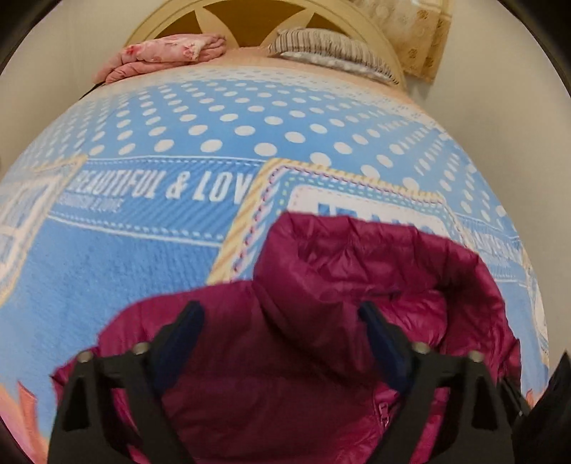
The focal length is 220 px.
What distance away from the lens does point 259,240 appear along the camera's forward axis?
0.17 metres

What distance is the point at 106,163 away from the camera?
21.2 cm

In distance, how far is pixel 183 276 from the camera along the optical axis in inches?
5.92

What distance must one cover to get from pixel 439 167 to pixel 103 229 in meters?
0.51

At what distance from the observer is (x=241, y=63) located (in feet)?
1.86

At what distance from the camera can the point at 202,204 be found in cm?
19.0

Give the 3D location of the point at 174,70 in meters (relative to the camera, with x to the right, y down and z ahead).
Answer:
(-0.354, -0.584, 0.504)

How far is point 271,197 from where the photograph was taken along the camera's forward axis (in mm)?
204

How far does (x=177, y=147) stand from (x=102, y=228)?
0.453ft

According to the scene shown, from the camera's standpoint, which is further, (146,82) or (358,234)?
(146,82)

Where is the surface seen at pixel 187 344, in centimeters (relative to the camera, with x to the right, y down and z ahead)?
(-4.0, 4.5, 8.4)

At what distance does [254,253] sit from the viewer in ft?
0.55

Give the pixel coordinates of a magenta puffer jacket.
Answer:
[321, 285]

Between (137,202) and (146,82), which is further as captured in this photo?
(146,82)

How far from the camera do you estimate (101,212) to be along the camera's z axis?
170 millimetres

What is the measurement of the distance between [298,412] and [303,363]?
0.096ft

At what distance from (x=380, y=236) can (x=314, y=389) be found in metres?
0.11

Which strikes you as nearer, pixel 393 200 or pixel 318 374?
pixel 318 374

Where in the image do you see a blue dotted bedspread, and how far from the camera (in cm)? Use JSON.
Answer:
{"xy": [142, 267], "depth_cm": 14.8}
